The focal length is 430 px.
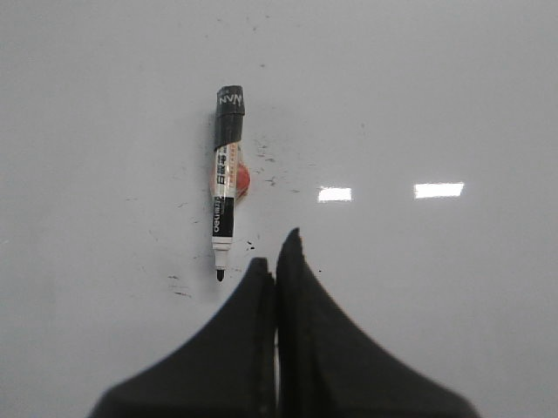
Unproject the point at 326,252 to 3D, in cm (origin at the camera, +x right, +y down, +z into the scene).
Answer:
(3.5, 4.7, 32.0)

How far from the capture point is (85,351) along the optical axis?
0.316 m

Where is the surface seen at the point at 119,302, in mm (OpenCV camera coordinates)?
(-119, 84, 320)

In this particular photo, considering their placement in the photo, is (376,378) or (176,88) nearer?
(376,378)

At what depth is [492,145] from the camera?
327 millimetres

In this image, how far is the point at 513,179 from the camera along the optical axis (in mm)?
324

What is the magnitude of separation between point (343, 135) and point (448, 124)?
0.081m

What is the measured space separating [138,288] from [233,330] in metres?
0.263

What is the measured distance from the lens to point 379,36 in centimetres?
33.5

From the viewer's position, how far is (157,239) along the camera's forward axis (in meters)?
0.324

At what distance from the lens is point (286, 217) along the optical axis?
1.061 feet

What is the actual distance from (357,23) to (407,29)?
0.040m

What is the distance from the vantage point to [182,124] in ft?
1.091

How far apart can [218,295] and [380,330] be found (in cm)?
12.1

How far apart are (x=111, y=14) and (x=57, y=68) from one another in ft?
0.198

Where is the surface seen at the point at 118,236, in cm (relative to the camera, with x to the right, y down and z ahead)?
(-12.2, 3.5, 32.5)

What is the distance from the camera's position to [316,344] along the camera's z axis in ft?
0.246

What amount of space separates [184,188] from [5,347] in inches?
6.88

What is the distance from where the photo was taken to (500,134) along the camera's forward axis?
328 millimetres

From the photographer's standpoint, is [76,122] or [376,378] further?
[76,122]

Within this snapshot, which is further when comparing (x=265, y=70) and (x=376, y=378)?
(x=265, y=70)
